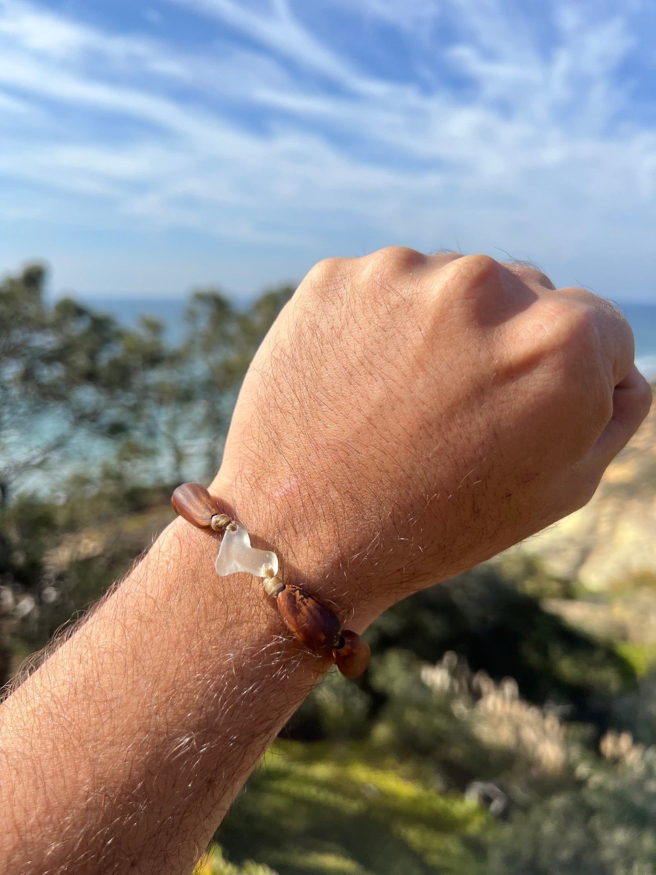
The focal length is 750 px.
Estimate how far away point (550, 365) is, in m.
0.206
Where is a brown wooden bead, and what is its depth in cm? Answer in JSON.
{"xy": [308, 618], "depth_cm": 20.4}
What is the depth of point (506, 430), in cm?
20.9
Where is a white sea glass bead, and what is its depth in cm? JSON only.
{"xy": [243, 556], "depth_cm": 21.1}
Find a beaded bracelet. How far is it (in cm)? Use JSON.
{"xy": [267, 567], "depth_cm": 21.0}
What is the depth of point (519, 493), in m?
0.216
